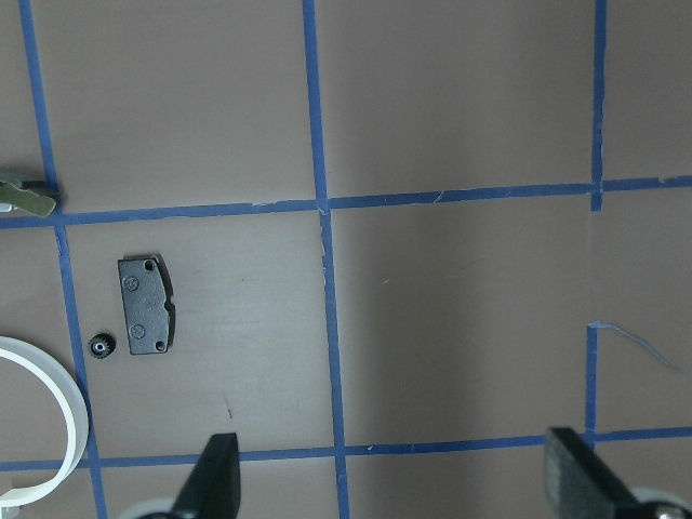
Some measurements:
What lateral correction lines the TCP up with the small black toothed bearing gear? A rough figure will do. left: 24 centimetres
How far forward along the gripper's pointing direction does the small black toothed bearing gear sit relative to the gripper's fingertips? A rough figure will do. 30 centimetres
